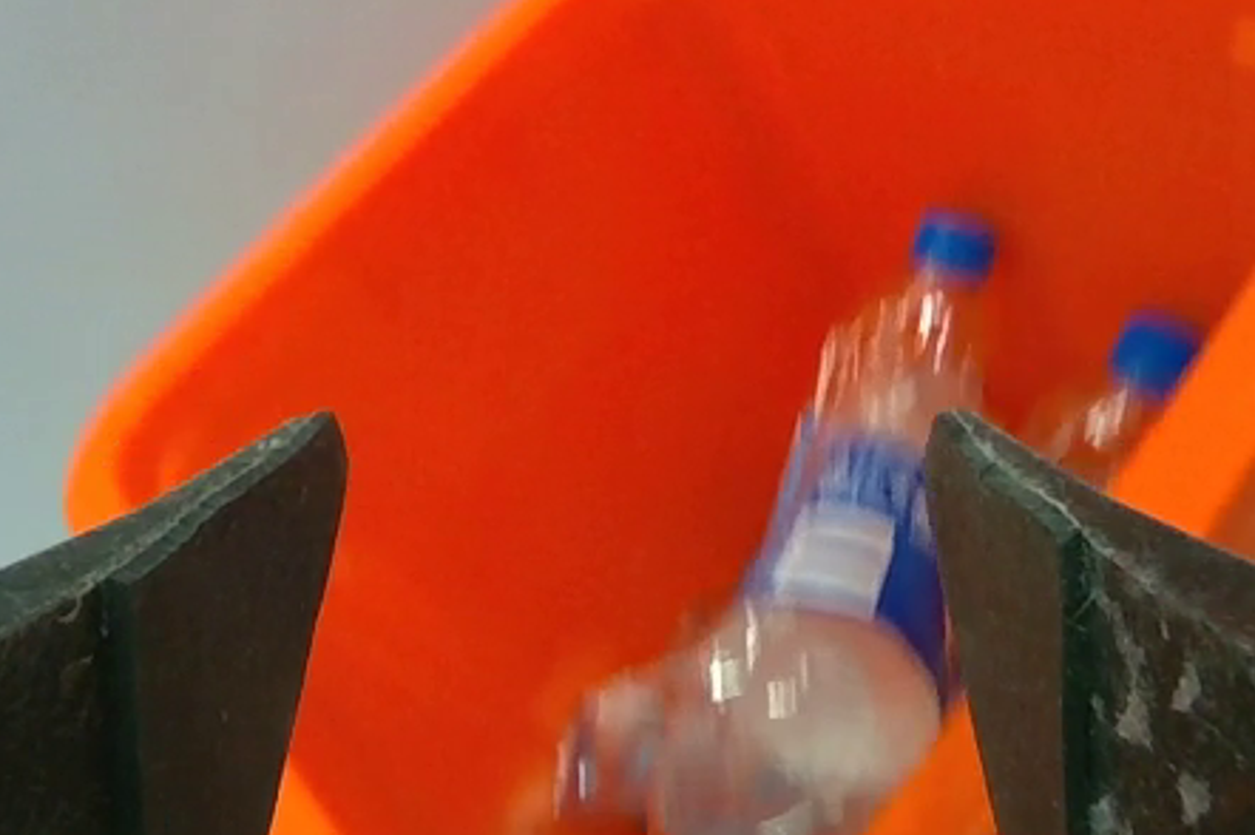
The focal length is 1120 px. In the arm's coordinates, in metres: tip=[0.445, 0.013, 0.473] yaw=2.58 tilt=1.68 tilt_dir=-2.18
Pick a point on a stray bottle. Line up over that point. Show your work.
Stray bottle: pixel (762, 742)
Where the gripper would land: (890, 776)
Offset right in the picture ≈ -0.025 m
Offset up in the picture ≈ 0.009 m
Picture right, in the arm's axes = (cos(yaw), sin(yaw)) = (cos(2.58), sin(2.58)) = (-0.846, 0.533)
Picture up, in the arm's axes = (-sin(yaw), cos(yaw)) = (-0.533, -0.846)
Move = offset right × picture right + offset up × picture up = -0.025 × (-0.846, 0.533) + 0.009 × (-0.533, -0.846) = (0.016, -0.021) m
Target = tip + move = (0.445, 0.013) + (0.016, -0.021) = (0.461, -0.008) m
Distance to move = √(0.016² + (-0.021)²) = 0.026 m
Lined up before moving (within 0.02 m)? 0.026 ≥ 0.02, so no
